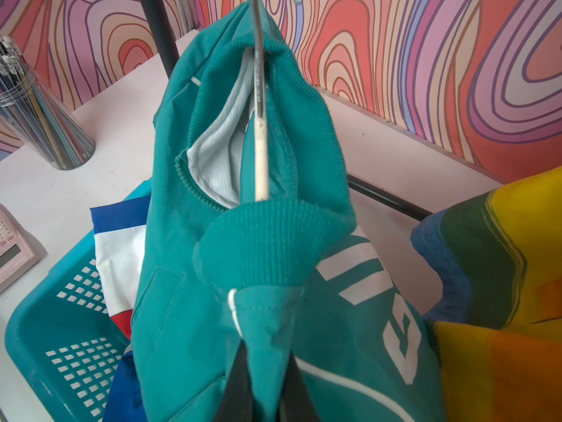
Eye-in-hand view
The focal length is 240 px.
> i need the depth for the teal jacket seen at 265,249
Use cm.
7.7 cm
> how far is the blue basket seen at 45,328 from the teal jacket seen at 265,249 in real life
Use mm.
307 mm
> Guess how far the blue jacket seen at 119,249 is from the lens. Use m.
0.256 m
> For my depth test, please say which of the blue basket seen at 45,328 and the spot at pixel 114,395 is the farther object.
the blue basket seen at 45,328
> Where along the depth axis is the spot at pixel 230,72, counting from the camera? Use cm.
13.6 cm
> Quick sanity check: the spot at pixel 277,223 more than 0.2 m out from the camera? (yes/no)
no
